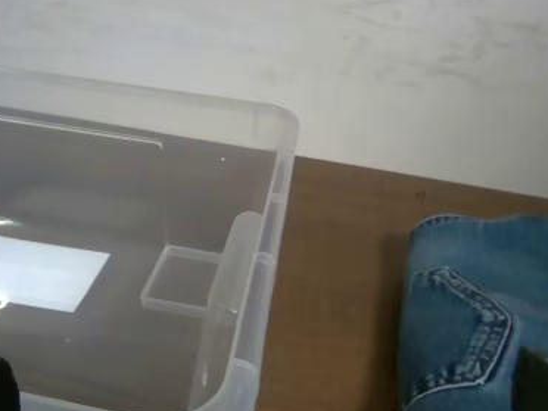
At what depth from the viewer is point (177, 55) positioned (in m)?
0.590

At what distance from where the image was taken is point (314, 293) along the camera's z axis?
0.383 m

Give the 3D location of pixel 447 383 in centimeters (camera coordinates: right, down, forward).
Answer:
(9.2, 9.6, 26.0)

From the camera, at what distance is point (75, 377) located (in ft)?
0.921

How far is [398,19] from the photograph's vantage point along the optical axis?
1.761 feet

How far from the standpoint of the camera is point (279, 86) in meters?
0.592

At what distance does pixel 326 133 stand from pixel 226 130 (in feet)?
0.905

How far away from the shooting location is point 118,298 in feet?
1.130

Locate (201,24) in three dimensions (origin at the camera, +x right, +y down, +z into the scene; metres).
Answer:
(-0.088, -0.217, 0.568)

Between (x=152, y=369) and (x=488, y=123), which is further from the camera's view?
(x=488, y=123)

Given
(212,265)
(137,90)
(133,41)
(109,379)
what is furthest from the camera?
(133,41)

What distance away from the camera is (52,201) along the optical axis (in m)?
0.398

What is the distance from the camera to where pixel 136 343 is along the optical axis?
12.22 inches

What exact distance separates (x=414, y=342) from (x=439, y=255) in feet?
0.292

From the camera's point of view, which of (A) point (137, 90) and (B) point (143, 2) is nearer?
(A) point (137, 90)

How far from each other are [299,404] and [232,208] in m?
0.160

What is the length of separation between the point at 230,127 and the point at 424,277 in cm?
18.1

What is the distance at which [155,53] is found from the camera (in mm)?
592

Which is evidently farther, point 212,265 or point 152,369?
point 212,265

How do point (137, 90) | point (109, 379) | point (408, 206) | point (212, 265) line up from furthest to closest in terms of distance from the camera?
point (408, 206), point (212, 265), point (137, 90), point (109, 379)

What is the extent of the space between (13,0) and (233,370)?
626 mm

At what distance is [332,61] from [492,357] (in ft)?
1.299

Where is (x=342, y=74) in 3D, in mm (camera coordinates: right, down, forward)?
(81, -156, 575)
